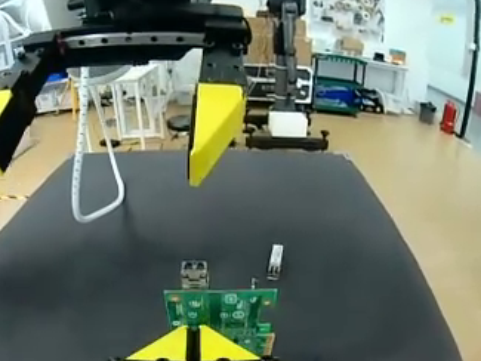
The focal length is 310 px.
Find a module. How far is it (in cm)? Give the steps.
Position in the image: (233, 314)
Endpoints: (169, 321), (262, 321)
Size in the image = 262 − 169 = 93 px
True size ≈ 5.7 cm
Distance from the camera = focal length × true size ÷ size in the image = 310 × 5.7 ÷ 93 = 19.0 cm
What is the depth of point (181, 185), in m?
0.576
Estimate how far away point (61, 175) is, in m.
0.661
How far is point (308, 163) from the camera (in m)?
0.629
